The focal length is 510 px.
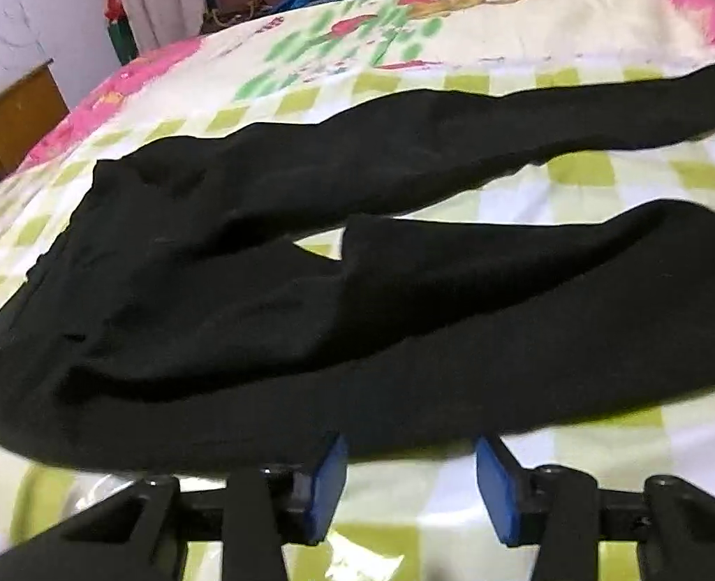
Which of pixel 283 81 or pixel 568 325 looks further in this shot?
pixel 283 81

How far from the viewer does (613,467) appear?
197 millimetres

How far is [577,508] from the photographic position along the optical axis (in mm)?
74

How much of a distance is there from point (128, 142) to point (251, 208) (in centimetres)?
44.3

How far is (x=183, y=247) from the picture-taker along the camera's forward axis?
1.345ft

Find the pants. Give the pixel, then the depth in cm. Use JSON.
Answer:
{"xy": [416, 299], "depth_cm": 29.4}

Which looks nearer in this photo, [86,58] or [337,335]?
[337,335]

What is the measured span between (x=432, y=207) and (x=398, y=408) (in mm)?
182

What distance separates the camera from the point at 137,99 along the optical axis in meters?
0.98

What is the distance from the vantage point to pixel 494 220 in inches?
13.89

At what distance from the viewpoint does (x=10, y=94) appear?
1.35 metres

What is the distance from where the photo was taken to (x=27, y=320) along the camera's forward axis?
0.41 metres

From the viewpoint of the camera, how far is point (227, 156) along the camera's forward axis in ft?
1.68

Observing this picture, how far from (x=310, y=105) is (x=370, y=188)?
25.9 cm

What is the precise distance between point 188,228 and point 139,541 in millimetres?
393

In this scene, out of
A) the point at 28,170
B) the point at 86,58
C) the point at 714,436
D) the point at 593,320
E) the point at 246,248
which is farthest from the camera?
the point at 86,58

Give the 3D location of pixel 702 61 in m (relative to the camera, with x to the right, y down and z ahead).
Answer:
(0.427, -0.302, 0.511)

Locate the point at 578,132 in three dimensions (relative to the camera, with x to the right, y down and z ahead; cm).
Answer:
(19.4, -14.4, 42.3)
